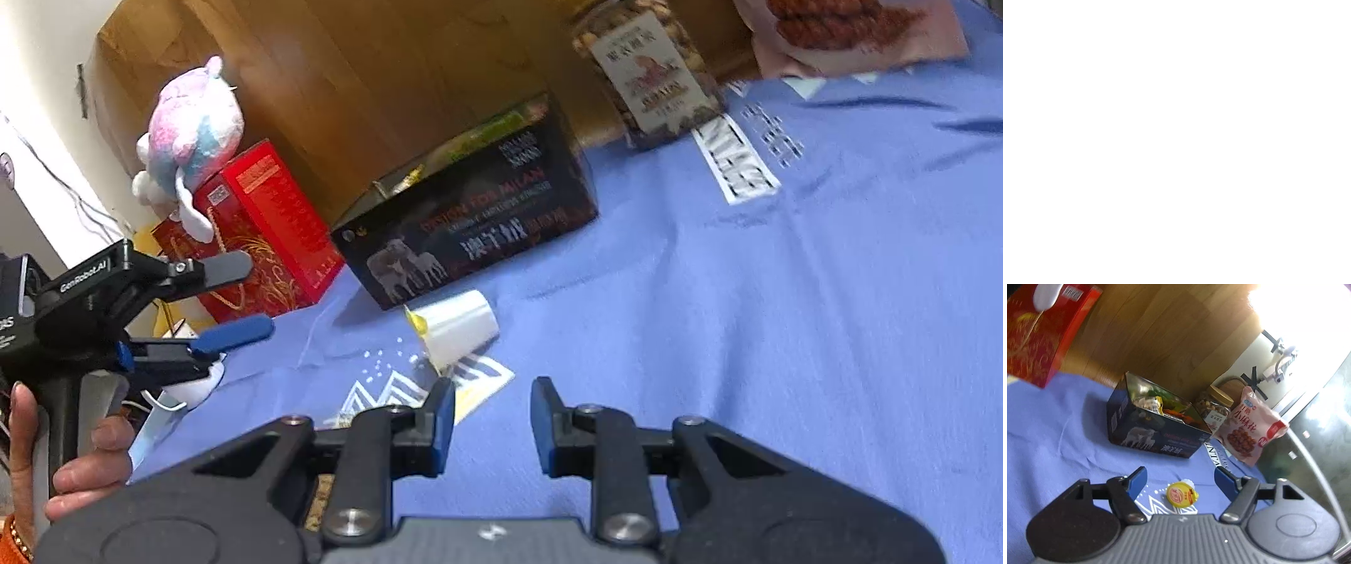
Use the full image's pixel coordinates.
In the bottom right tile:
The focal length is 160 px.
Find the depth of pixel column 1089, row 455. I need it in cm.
around 20.1 cm

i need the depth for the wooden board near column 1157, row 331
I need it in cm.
around 31.5 cm

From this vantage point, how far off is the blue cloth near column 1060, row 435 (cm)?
around 18.1 cm

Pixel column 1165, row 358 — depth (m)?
around 0.375 m

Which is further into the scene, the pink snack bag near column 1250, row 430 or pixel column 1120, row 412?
the pink snack bag near column 1250, row 430

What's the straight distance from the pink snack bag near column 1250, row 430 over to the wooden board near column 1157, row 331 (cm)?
around 41.5 cm

